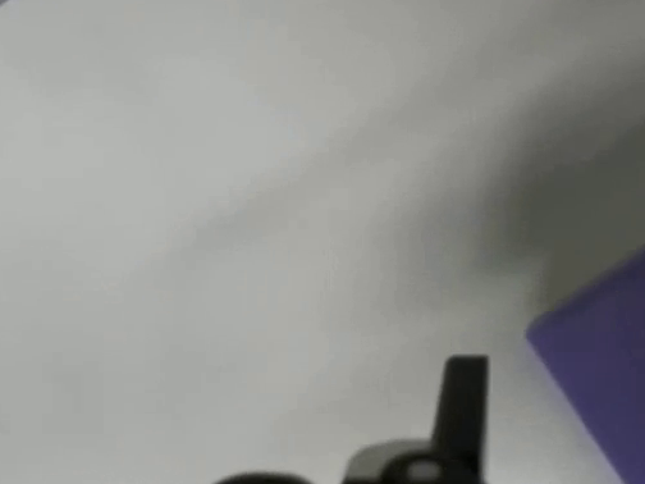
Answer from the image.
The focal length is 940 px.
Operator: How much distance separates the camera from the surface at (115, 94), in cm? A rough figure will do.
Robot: 23 centimetres
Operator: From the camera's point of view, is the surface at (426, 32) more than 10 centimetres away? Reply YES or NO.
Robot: YES
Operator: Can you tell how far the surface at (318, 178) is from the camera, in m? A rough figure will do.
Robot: 0.22 metres
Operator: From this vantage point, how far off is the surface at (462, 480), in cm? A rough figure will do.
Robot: 12 centimetres
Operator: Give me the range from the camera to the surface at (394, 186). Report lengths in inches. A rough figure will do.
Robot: 8 inches
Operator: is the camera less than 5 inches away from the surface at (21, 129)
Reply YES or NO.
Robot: NO
